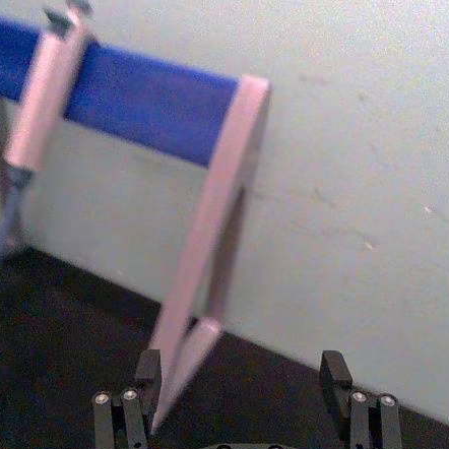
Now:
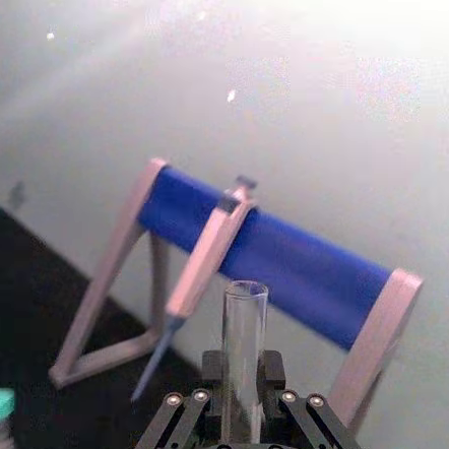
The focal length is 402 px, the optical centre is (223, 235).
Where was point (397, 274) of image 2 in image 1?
[244, 79]
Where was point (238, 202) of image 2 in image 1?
[71, 25]
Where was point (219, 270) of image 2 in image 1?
[66, 115]
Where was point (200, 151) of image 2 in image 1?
[29, 11]
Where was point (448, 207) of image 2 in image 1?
[291, 35]
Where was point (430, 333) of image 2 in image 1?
[287, 166]
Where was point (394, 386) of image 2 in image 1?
[261, 225]
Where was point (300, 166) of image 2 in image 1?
[144, 12]
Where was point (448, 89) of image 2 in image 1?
out of view
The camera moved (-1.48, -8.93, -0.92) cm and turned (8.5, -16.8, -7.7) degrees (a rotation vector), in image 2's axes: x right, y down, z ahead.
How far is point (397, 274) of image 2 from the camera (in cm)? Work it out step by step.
Same point in image 1: (244, 79)
Lens distortion: small
With the camera's turn undone = (244, 79) rotated by (-8.5, 16.8, 7.7) degrees = (381, 149)
Disparity in y = 149 - 274 = -125 px
Pixels from centre = 149 - 235 = -86 px
Depth = (focal length * move down - pixels from centre * move ahead) / disparity = (402 * (-8.93) - (-86) * (-0.92)) / (-125) = (-3589.86 - 79.12) / (-125) = -3668.98 / (-125) = 29.4 cm
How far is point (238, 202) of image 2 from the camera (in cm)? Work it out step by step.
Same point in image 1: (71, 25)
Lens distortion: small
With the camera's turn undone = (71, 25) rotated by (-8.5, 16.8, 7.7) degrees = (222, 96)
Disparity in y = 96 - 202 = -106 px
Pixels from centre = 96 - 235 = -139 px
Depth = (focal length * move down - pixels from centre * move ahead) / disparity = (402 * (-8.93) - (-139) * (-0.92)) / (-106) = (-3589.86 - 127.88) / (-106) = -3717.74 / (-106) = 35.1 cm
